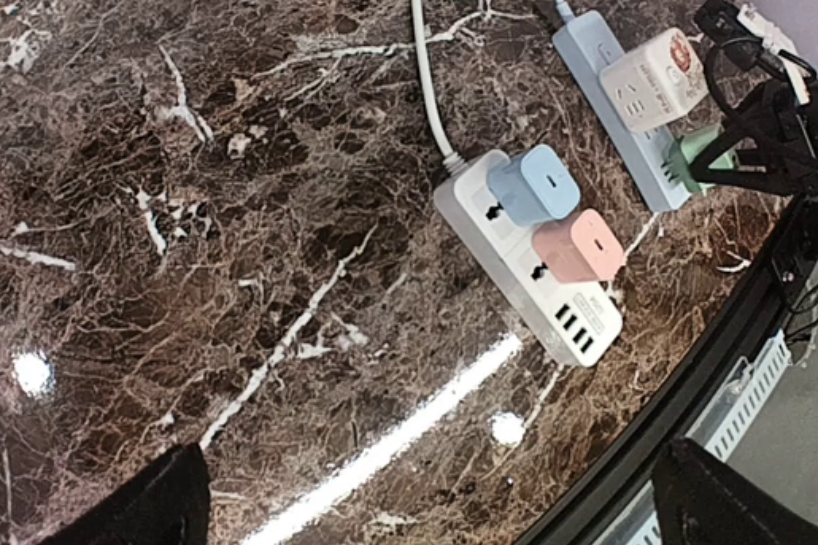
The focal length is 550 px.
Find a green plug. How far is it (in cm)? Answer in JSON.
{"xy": [696, 145], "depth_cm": 37.3}
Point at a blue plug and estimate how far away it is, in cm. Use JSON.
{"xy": [534, 185], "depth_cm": 30.3}
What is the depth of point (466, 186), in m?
0.33
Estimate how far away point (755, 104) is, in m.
0.33
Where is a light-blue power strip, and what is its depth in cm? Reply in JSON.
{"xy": [639, 154], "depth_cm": 40.5}
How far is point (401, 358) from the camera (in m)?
0.33
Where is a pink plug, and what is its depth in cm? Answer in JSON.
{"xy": [578, 247], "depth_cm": 30.7}
